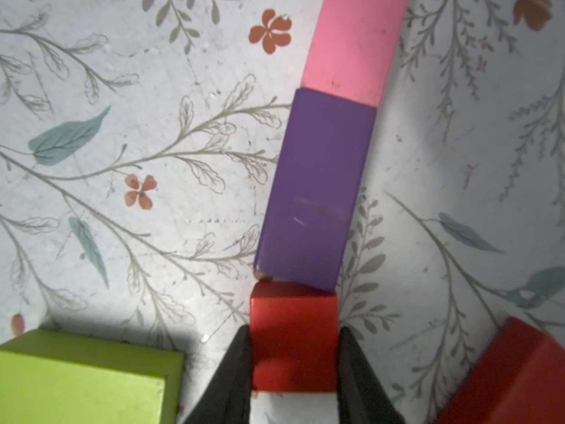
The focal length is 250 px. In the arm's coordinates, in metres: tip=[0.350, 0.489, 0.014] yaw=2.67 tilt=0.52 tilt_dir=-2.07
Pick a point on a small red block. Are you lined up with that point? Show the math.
Small red block: at (293, 324)
Going straight down, the gripper lands at: (299, 339)
Error right in the picture ≈ -0.002 m
Error up in the picture ≈ 0.010 m
Picture right, in the arm's axes = (cos(yaw), sin(yaw)) = (cos(2.67), sin(2.67)) = (-0.891, 0.454)
Picture up, in the arm's axes = (-sin(yaw), cos(yaw)) = (-0.454, -0.891)
Move = error right × picture right + error up × picture up = -0.002 × (-0.891, 0.454) + 0.010 × (-0.454, -0.891) = (-0.003, -0.010) m
New position = tip + move = (0.350, 0.489) + (-0.003, -0.010) = (0.347, 0.479) m
Distance to move = √((-0.003)² + (-0.010)²) = 0.010 m
Lined up (within 0.02 m)? 0.010 < 0.02, so yes
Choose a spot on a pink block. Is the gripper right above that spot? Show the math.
Pink block: at (358, 35)
Going straight down, the gripper lands at: (299, 339)
Error right in the picture ≈ 0.018 m
Error up in the picture ≈ 0.100 m
Picture right, in the arm's axes = (cos(yaw), sin(yaw)) = (cos(2.67), sin(2.67)) = (-0.891, 0.454)
Picture up, in the arm's axes = (-sin(yaw), cos(yaw)) = (-0.454, -0.891)
Move = error right × picture right + error up × picture up = 0.018 × (-0.891, 0.454) + 0.100 × (-0.454, -0.891) = (-0.061, -0.081) m
New position = tip + move = (0.350, 0.489) + (-0.061, -0.081) = (0.289, 0.408) m
Distance to move = √((-0.061)² + (-0.081)²) = 0.101 m
Lined up (within 0.02 m)? 0.101 ≥ 0.02, so no
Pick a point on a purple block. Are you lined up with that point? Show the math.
Purple block: at (311, 189)
Going straight down, the gripper lands at: (299, 339)
Error right in the picture ≈ 0.004 m
Error up in the picture ≈ 0.052 m
Picture right, in the arm's axes = (cos(yaw), sin(yaw)) = (cos(2.67), sin(2.67)) = (-0.891, 0.454)
Picture up, in the arm's axes = (-sin(yaw), cos(yaw)) = (-0.454, -0.891)
Move = error right × picture right + error up × picture up = 0.004 × (-0.891, 0.454) + 0.052 × (-0.454, -0.891) = (-0.027, -0.045) m
New position = tip + move = (0.350, 0.489) + (-0.027, -0.045) = (0.323, 0.444) m
Distance to move = √((-0.027)² + (-0.045)²) = 0.052 m
Lined up (within 0.02 m)? 0.052 ≥ 0.02, so no
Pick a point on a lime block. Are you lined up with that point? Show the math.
Lime block: at (75, 383)
Going straight down, the gripper lands at: (299, 339)
Error right in the picture ≈ -0.074 m
Error up in the picture ≈ -0.009 m
Picture right, in the arm's axes = (cos(yaw), sin(yaw)) = (cos(2.67), sin(2.67)) = (-0.891, 0.454)
Picture up, in the arm's axes = (-sin(yaw), cos(yaw)) = (-0.454, -0.891)
Move = error right × picture right + error up × picture up = -0.074 × (-0.891, 0.454) + (-0.009) × (-0.454, -0.891) = (0.070, -0.026) m
New position = tip + move = (0.350, 0.489) + (0.070, -0.026) = (0.420, 0.463) m
Distance to move = √(0.070² + (-0.026)²) = 0.075 m
Lined up (within 0.02 m)? 0.075 ≥ 0.02, so no
